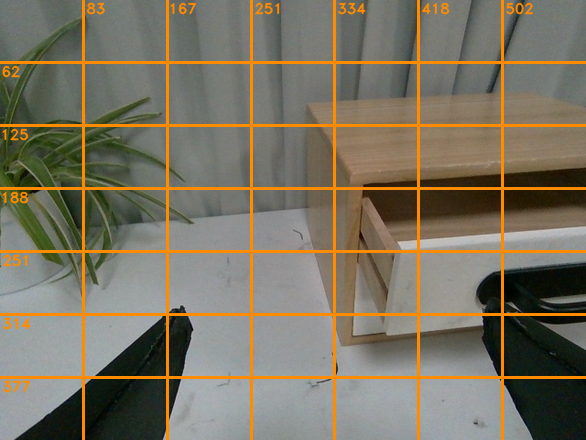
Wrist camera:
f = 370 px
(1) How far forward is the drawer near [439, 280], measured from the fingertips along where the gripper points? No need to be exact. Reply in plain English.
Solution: It's 114 mm.
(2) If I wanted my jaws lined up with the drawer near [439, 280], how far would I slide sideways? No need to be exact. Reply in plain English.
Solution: 89 mm right to line up with the drawer near [439, 280].
